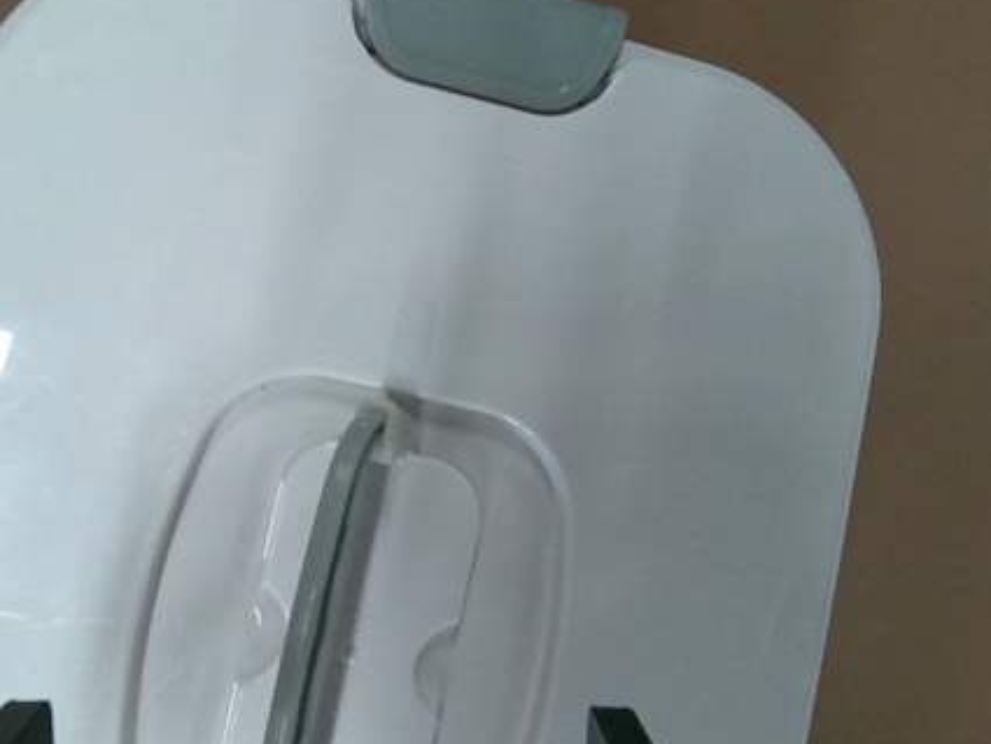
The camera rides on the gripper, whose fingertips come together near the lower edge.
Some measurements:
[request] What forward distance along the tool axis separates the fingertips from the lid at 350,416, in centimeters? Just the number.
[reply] 6.2
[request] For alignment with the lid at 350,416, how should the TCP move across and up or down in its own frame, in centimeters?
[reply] 0.3 right, 4.9 up
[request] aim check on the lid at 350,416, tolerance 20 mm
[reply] no
